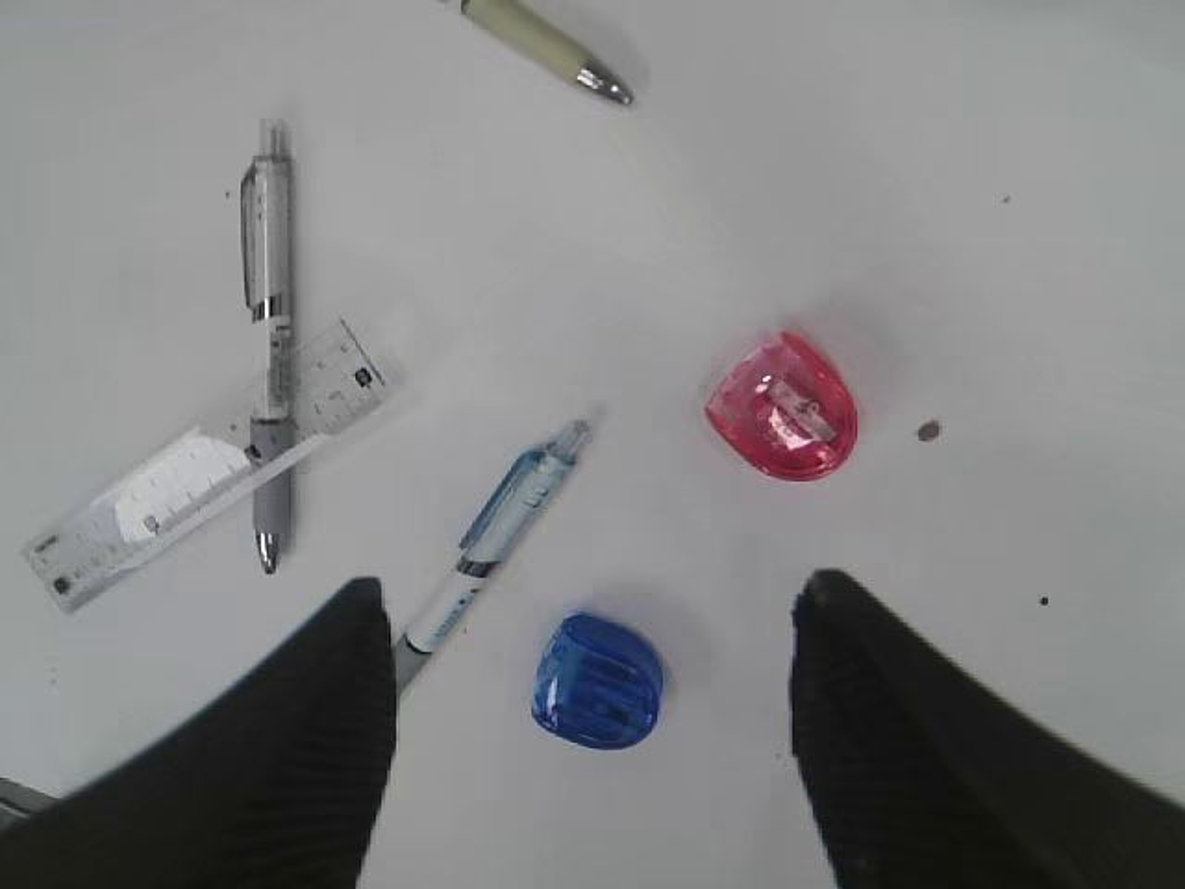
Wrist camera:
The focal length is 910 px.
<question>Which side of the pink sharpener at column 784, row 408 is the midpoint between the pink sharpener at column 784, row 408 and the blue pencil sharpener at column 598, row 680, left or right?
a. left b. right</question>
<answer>a. left</answer>
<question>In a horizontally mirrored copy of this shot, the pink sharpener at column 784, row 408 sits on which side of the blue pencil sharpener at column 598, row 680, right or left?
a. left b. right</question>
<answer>a. left</answer>
